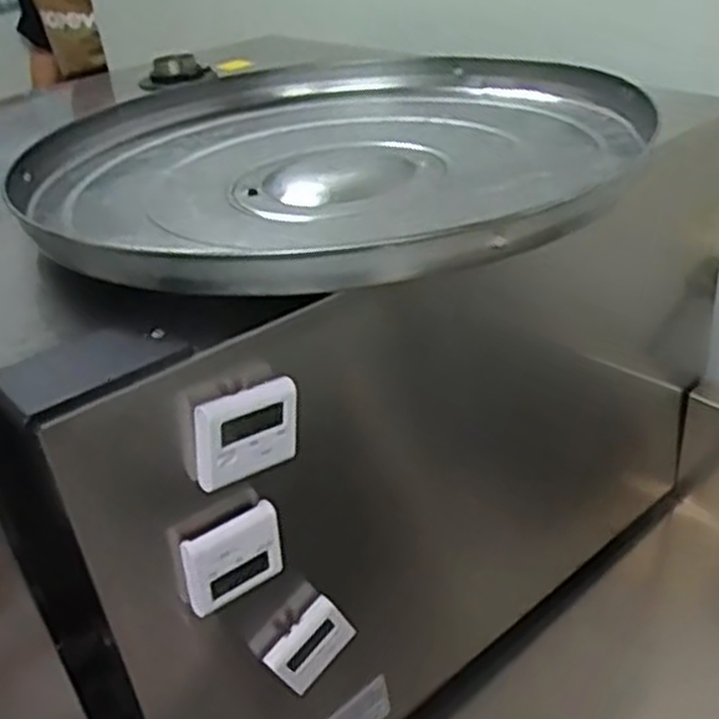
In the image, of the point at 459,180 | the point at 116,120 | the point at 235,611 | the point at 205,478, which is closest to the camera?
the point at 205,478

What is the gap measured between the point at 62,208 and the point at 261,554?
12.61 inches

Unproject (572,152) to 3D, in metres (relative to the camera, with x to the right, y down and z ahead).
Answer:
(0.157, -0.152, 0.605)

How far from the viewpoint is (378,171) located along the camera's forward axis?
0.631 meters

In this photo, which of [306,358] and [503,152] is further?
[306,358]

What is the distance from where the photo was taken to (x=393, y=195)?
62.4 cm

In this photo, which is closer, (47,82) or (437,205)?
(437,205)

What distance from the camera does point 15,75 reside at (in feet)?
7.378

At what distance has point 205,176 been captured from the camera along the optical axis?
2.196ft

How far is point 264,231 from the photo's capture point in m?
0.607

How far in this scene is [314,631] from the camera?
55.7 cm

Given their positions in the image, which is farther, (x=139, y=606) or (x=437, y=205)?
(x=139, y=606)

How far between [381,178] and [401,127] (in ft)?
0.367

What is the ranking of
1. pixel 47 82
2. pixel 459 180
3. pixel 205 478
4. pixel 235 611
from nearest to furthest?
pixel 205 478 < pixel 459 180 < pixel 235 611 < pixel 47 82

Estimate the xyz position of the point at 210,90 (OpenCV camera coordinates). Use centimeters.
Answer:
(-14.0, -25.4, 79.1)

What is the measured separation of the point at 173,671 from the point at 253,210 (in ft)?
1.595

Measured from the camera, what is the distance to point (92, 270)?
1.682ft

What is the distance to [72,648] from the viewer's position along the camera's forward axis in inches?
18.68

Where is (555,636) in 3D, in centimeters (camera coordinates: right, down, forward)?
(25.1, 35.4, 104.8)

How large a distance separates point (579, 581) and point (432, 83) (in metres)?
0.515

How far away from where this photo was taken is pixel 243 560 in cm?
48.9

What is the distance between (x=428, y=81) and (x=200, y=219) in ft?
1.048

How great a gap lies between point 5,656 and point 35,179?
41.5 cm
